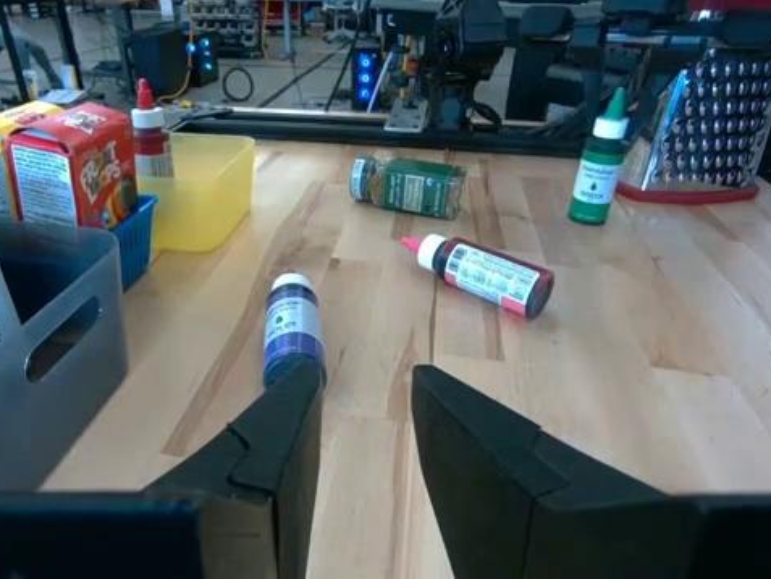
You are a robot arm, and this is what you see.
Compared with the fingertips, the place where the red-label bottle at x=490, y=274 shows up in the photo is higher.
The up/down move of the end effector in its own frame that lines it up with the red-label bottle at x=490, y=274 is 6.4 cm down.
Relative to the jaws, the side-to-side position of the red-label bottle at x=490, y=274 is 11.5 cm right.
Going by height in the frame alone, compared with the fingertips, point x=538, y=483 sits lower.
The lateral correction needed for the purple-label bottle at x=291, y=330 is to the left.
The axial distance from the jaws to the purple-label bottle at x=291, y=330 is 17.7 cm.
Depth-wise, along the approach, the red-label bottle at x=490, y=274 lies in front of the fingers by 27.3 cm.
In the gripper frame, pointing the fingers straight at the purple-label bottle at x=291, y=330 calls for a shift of 2.7 cm left and 6.7 cm down.
